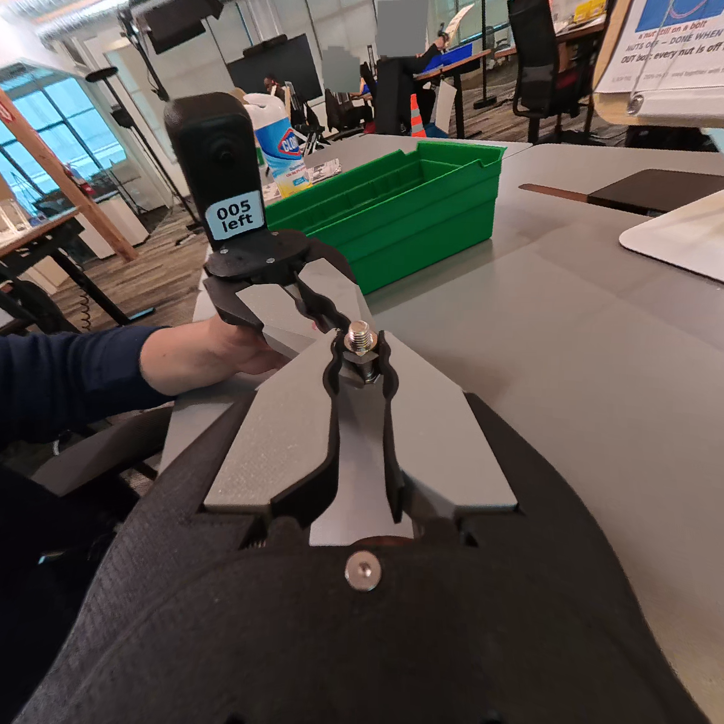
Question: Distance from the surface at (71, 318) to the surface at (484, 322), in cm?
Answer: approximately 446.0 centimetres

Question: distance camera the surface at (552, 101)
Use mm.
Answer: approximately 2120 millimetres

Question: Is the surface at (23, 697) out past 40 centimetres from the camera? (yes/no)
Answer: no

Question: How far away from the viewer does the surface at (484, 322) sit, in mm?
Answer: approximately 299 millimetres

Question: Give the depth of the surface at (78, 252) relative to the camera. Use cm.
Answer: approximately 497.5 centimetres

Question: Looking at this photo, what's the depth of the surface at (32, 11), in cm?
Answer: approximately 365.6 centimetres

